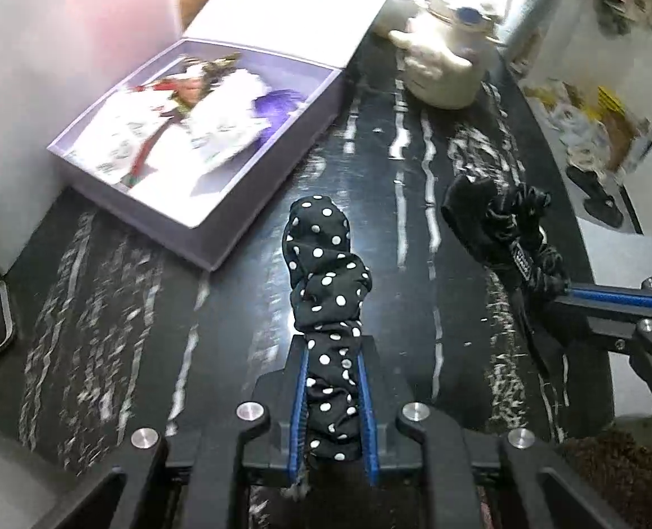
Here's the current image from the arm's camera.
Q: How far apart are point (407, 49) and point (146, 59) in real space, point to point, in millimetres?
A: My estimate is 305 millimetres.
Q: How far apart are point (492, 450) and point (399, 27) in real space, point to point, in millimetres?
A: My estimate is 564 millimetres.
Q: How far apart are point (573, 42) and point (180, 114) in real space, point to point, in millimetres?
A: My estimate is 2289 millimetres.
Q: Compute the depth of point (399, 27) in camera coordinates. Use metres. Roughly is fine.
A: About 0.44 metres.
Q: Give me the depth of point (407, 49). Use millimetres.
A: About 338 millimetres.
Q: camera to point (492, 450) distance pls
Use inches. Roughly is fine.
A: About 3 inches.
